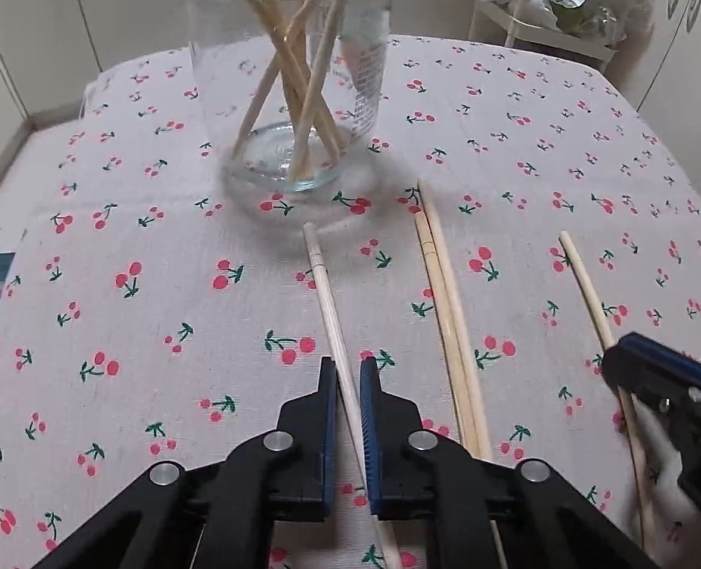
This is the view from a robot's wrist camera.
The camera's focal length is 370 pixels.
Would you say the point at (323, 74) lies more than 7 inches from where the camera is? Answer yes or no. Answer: no
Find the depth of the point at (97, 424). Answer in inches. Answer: 4.4 inches
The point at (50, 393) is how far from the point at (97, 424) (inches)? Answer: 1.2 inches
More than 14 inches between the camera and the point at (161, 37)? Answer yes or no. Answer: yes
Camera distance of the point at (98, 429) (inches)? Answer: 4.4 inches
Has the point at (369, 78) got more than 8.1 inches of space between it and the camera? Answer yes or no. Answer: no
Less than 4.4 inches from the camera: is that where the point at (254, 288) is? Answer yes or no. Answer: no
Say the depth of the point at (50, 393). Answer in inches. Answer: 4.5 inches
